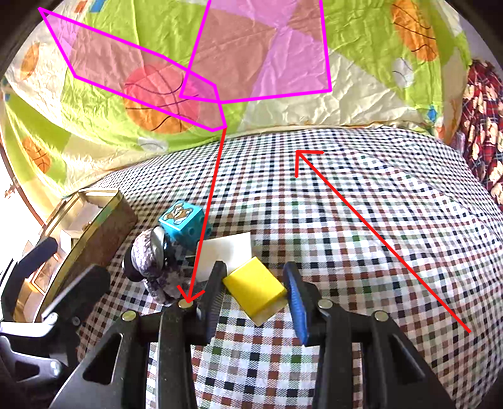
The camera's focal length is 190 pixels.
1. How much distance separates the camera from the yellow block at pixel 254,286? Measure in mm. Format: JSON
{"result_mm": 98}
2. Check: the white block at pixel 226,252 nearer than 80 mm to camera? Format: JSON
{"result": false}
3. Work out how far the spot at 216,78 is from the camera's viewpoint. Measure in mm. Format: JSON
{"result_mm": 263}
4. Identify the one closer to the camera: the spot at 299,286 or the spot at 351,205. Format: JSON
{"result": "spot at 299,286"}
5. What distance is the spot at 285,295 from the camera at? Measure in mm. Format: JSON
{"result_mm": 95}
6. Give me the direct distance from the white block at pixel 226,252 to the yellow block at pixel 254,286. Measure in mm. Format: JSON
{"result_mm": 56}
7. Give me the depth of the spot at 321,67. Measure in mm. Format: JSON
{"result_mm": 244}
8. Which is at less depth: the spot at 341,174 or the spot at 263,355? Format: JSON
{"result": "spot at 263,355"}
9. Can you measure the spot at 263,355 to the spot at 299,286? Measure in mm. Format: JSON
{"result_mm": 61}
